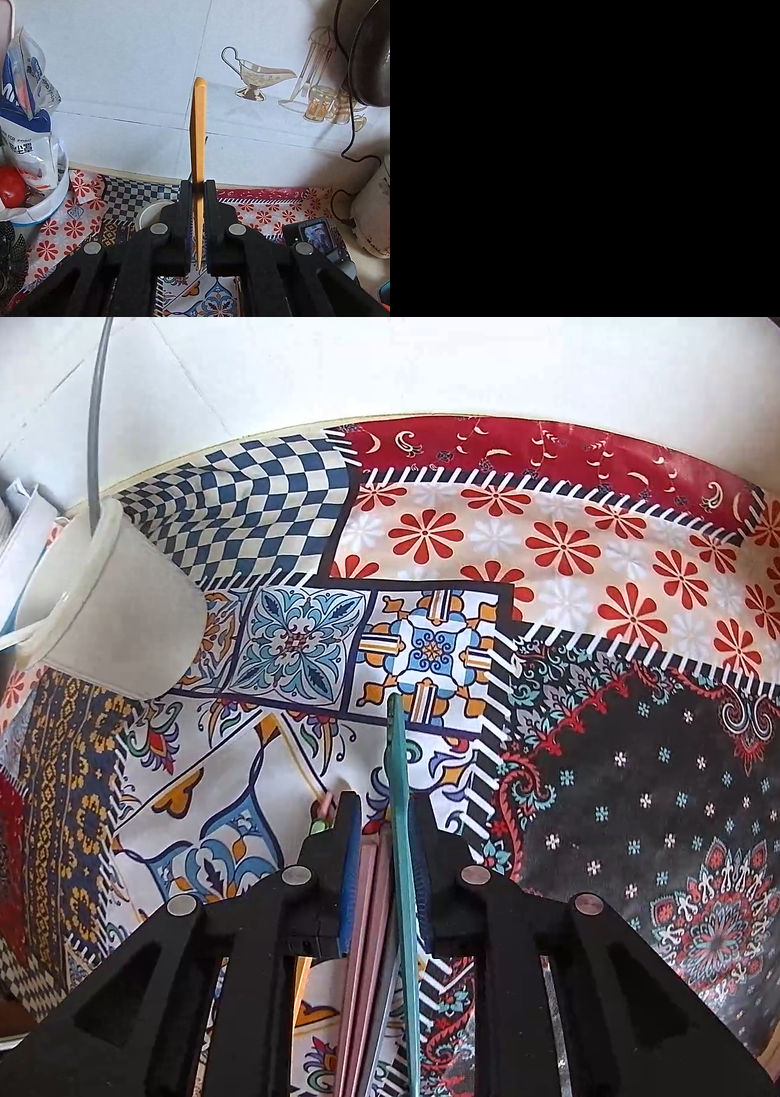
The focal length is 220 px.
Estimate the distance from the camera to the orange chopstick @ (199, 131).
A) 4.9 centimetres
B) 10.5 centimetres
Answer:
B
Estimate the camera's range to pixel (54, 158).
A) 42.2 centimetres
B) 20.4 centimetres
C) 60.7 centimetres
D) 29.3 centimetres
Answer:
D
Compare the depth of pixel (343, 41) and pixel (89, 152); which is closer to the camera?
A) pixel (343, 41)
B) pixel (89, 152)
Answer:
A
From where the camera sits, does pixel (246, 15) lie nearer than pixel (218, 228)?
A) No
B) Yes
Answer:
A
